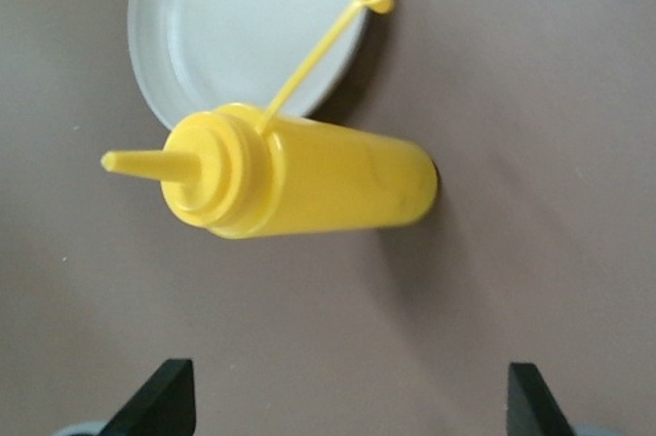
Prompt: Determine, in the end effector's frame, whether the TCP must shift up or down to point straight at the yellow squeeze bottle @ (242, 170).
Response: Up

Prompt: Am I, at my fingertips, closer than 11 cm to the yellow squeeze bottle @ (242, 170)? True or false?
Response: True

